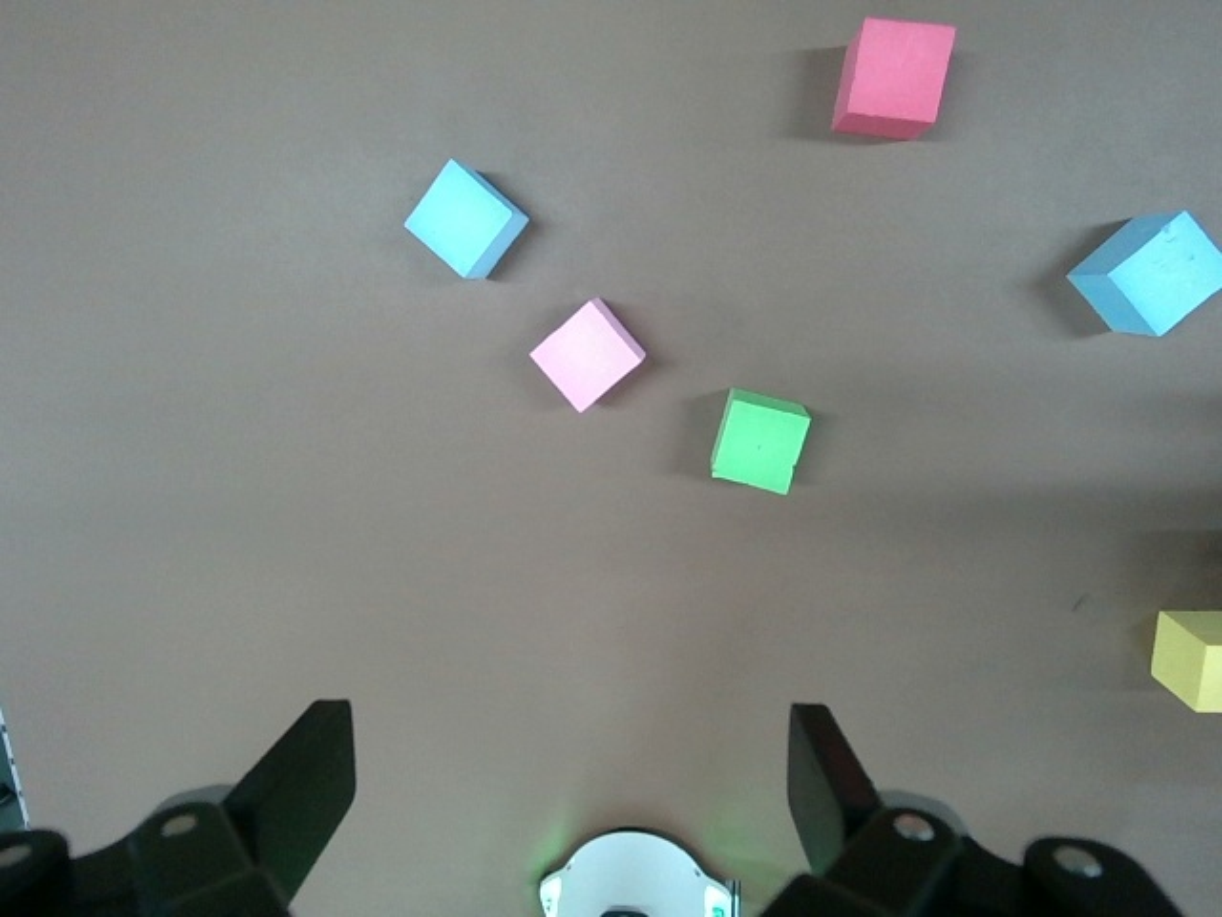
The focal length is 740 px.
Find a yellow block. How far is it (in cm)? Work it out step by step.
Position in the image: (1186, 663)
Edges: (1186, 612), (1186, 702)
Size in the image = 702 − 612 = 90 px
True size ≈ 7.2 cm
Depth = focal length × true size / size in the image = 740 × 7.2 / 90 = 59.2 cm
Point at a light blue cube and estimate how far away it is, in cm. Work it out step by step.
Position in the image: (464, 218)
Edges: (426, 193), (504, 251)
Size in the image = √((504 − 426)² + (251 − 193)²) = 97 px
True size ≈ 6.9 cm
Depth = focal length × true size / size in the image = 740 × 6.9 / 97 = 52.6 cm
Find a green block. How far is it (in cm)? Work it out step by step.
Position in the image: (760, 434)
Edges: (749, 484), (772, 397)
Size in the image = √((772 − 749)² + (484 − 397)²) = 90 px
True size ≈ 6.8 cm
Depth = focal length × true size / size in the image = 740 × 6.8 / 90 = 55.9 cm
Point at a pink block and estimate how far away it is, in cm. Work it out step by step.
Position in the image: (892, 77)
Edges: (845, 68), (942, 88)
Size in the image = √((942 − 845)² + (88 − 68)²) = 99 px
True size ≈ 6.5 cm
Depth = focal length × true size / size in the image = 740 × 6.5 / 99 = 48.6 cm
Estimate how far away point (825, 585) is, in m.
0.644
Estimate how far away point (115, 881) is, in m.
0.100
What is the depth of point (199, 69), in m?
0.586
